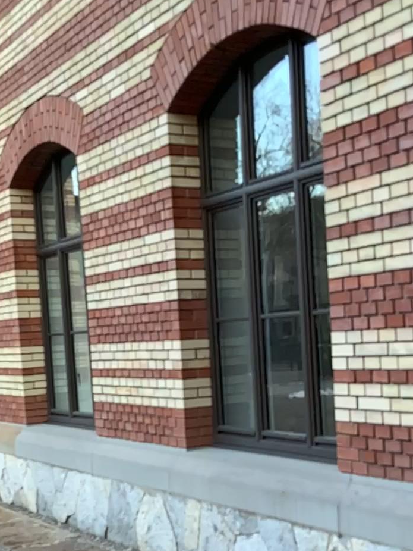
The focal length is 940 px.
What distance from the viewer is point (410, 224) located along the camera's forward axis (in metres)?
4.51

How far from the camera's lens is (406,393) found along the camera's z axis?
455 cm

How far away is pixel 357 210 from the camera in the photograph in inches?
191

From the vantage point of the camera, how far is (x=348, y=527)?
15.6 ft

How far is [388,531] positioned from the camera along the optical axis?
14.9ft

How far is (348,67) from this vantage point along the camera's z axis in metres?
4.90
